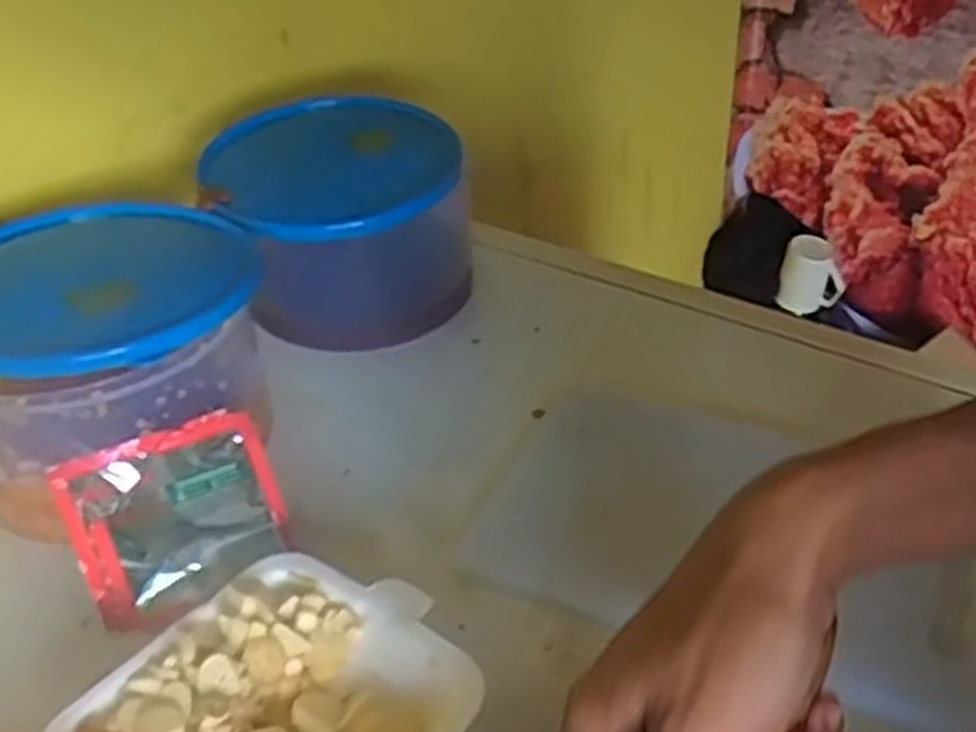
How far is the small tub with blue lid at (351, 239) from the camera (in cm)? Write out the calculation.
Edges: (199, 193), (468, 193)
Physical size ≈ 16.2 cm
Apparent size = 468 - 199 = 269 px
Focal length ≈ 970 px
Distance = focal length × physical size / apparent size = 970 × 16.2 / 269 = 58.4 cm
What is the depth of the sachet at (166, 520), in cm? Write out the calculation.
Edges: (76, 558), (277, 484)
Physical size ≈ 9.7 cm
Apparent size = √((277 - 76)² + (558 - 484)²) = 214 px
Distance = focal length × physical size / apparent size = 970 × 9.7 / 214 = 44.0 cm
